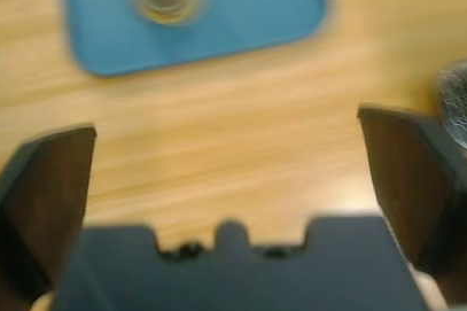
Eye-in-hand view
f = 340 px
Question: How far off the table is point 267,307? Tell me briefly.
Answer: It's 24.5 centimetres up.

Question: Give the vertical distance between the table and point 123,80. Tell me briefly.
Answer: It's 0.0 centimetres up.

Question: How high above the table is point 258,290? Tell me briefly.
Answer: Its height is 24.3 centimetres.

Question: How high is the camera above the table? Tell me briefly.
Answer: It's 29.3 centimetres up.

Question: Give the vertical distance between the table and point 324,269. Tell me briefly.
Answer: It's 24.2 centimetres up.

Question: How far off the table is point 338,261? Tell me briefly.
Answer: Its height is 24.1 centimetres.

